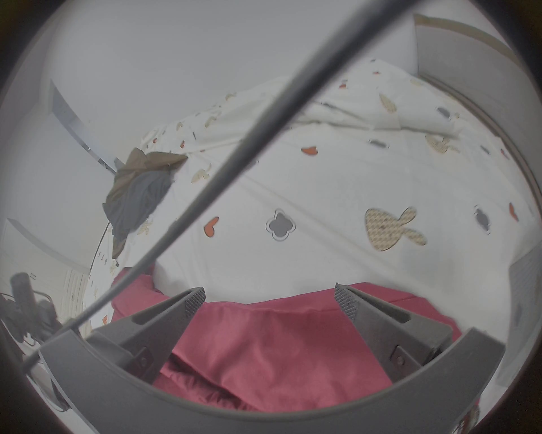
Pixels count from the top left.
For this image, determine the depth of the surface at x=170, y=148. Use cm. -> Roughly 68.5 cm.
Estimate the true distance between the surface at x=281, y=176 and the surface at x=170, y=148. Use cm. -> Roughly 78.4 cm.
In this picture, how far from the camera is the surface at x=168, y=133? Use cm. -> Roughly 71.4 cm.
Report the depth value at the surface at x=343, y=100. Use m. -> Roughly 0.256 m.
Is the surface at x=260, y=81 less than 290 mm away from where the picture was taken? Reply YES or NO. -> NO.
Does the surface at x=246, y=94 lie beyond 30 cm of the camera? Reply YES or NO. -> YES.
